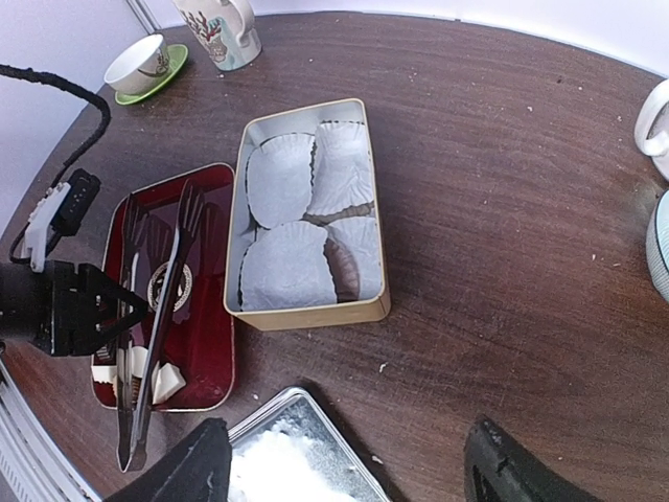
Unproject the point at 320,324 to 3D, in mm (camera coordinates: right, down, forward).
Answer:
(-15, 57, 262)

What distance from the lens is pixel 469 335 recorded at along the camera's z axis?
9.58 inches

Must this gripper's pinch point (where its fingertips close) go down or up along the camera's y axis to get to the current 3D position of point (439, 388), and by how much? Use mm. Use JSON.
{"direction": "down", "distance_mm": 44}

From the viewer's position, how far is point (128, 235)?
318mm

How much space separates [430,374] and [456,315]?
4.8 cm

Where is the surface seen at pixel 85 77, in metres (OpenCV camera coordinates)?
(-0.549, -0.368, 0.566)

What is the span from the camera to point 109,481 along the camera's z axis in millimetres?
242

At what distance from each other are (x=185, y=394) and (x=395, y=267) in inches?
8.15

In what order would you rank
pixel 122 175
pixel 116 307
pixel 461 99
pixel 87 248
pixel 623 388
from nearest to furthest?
pixel 623 388
pixel 116 307
pixel 461 99
pixel 87 248
pixel 122 175

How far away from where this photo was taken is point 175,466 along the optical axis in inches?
2.50

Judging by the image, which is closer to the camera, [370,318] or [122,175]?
[370,318]

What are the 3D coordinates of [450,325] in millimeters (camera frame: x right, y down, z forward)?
(81, 57, 250)

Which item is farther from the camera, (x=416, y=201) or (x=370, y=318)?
(x=416, y=201)

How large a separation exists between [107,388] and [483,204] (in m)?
0.380

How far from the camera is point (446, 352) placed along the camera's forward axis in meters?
0.242

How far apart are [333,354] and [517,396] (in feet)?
0.462

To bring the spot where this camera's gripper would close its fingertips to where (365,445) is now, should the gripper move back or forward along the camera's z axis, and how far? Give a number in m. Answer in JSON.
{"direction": "forward", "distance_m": 0.134}

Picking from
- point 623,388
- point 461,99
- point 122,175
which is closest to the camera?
point 623,388

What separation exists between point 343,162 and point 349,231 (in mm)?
68

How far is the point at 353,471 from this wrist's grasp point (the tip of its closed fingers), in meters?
0.161

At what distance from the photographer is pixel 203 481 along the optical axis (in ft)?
0.240

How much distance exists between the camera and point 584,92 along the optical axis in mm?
314

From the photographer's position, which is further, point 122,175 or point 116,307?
point 122,175

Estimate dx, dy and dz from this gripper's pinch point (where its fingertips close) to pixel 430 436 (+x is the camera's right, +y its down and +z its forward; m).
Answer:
(0.061, 0.076, 0.127)

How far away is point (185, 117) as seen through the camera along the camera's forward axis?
43.2 cm

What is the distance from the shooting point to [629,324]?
0.212 m

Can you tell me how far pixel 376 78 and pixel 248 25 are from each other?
0.177 meters
